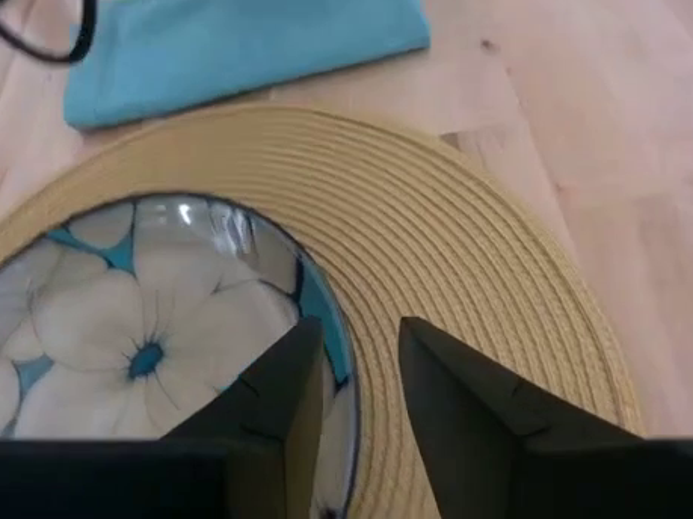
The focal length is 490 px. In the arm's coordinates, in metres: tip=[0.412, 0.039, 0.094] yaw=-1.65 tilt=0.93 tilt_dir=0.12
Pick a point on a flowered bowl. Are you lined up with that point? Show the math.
Flowered bowl: at (121, 320)
Where the gripper would land if lowered vertically: (404, 425)
Gap right in the image: about -0.128 m
Gap up in the image: about 0.051 m
Image right, in the arm's axes = (cos(yaw), sin(yaw)) = (cos(-1.65), sin(-1.65)) = (-0.079, -0.997)
Image up, in the arm's axes = (-sin(yaw), cos(yaw)) = (0.997, -0.079)
Move = gap right * image right + gap up * image up = -0.128 * (-0.079, -0.997) + 0.051 * (0.997, -0.079) = (0.061, 0.124) m
Target = tip + move = (0.412, 0.039) + (0.061, 0.124) = (0.473, 0.163) m
Length of the move = sqrt(0.061^2 + 0.124^2) = 0.138 m
Lined up (within 0.02 m)? 0.138 >= 0.02, so no
